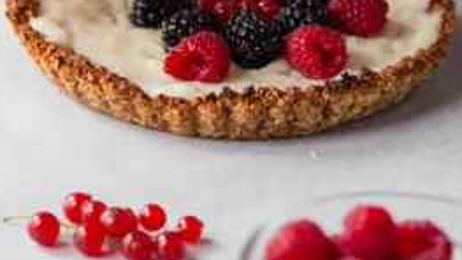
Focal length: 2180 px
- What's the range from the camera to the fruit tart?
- The depth is 37.1 in.
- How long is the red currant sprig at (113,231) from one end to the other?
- I'd put the red currant sprig at (113,231) at 3.0 in.
